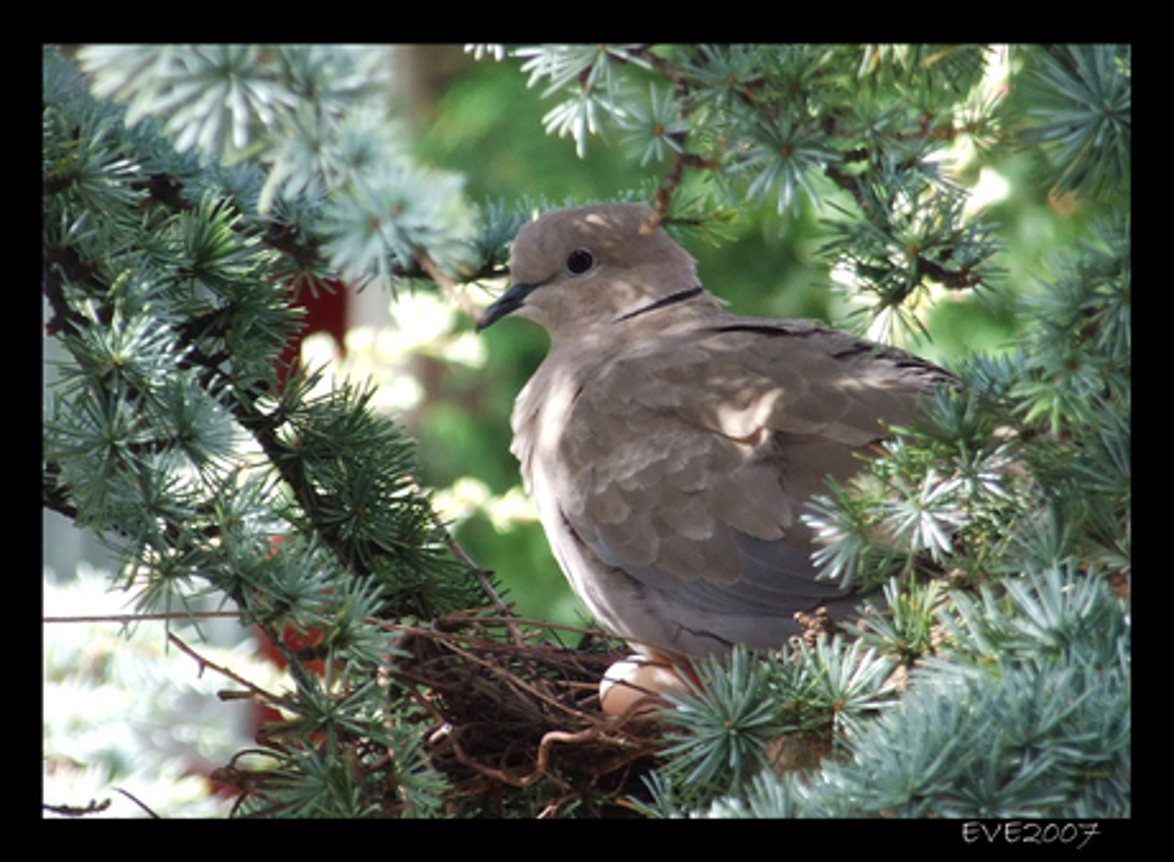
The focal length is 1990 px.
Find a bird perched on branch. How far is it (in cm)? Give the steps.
Position in the image: (682, 434)
Opposite edges: (565, 210), (784, 638)
Size in pixels = √((784 - 565)² + (638 - 210)²) = 481 px
Actual size ≈ 13.0 cm
Depth = focal length × actual size / size in pixels = 1990 × 13.0 / 481 = 53.8 cm
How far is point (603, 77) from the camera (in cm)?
40.3
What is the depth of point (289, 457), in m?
0.513
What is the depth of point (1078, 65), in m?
0.378
